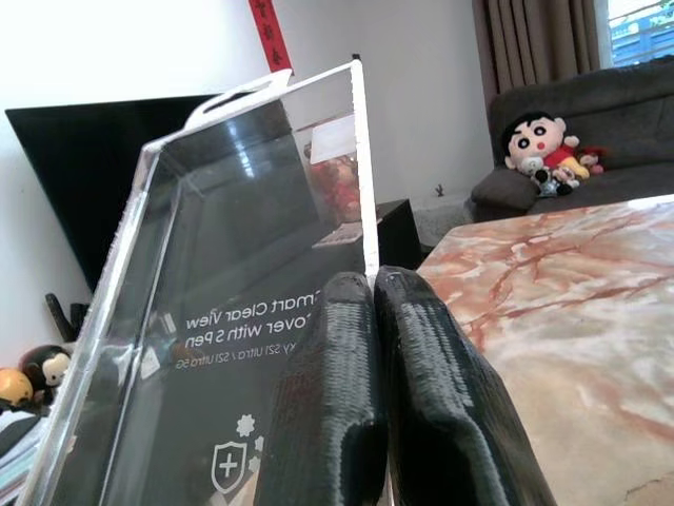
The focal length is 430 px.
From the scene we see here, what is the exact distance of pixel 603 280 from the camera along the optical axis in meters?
0.46

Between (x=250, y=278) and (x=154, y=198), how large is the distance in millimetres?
62

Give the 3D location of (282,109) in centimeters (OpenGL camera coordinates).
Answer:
(-2.2, 5.3, -16.4)

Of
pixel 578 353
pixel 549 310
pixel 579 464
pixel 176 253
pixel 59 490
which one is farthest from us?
pixel 549 310

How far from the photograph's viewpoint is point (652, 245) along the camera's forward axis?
1.673 feet

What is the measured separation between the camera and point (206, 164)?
182 mm

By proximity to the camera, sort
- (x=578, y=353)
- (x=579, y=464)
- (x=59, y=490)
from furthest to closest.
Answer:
(x=578, y=353), (x=579, y=464), (x=59, y=490)

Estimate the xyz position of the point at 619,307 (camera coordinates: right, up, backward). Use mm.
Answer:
(262, -56, -406)

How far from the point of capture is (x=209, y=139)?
6.90 inches

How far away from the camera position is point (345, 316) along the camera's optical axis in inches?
2.76

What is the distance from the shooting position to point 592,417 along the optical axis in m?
0.29

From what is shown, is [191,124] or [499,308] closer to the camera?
[191,124]

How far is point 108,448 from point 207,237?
0.249 feet

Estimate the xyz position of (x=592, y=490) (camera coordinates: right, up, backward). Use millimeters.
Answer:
(142, -137, -243)

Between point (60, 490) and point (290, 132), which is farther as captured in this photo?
point (290, 132)

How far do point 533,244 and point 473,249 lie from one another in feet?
0.29

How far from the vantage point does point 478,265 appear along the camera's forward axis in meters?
0.61

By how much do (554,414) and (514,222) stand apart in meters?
0.49

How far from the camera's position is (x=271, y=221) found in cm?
15.5

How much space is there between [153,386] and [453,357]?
109 mm

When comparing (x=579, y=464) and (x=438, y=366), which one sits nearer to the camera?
(x=438, y=366)

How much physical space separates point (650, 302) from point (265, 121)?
0.41 m

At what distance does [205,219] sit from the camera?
0.17 metres
